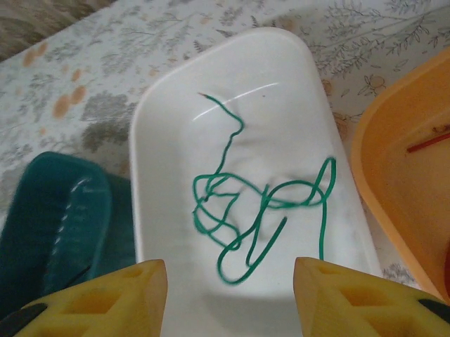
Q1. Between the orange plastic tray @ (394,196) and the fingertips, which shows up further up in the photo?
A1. The orange plastic tray @ (394,196)

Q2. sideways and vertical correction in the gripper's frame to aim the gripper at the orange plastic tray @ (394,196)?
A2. Right: 11.9 cm and down: 2.9 cm

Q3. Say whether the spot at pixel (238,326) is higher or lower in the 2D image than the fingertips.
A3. Lower

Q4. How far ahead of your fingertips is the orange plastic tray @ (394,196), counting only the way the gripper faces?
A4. 9.7 cm

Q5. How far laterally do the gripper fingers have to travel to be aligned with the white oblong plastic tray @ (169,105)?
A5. Left: 5.5 cm

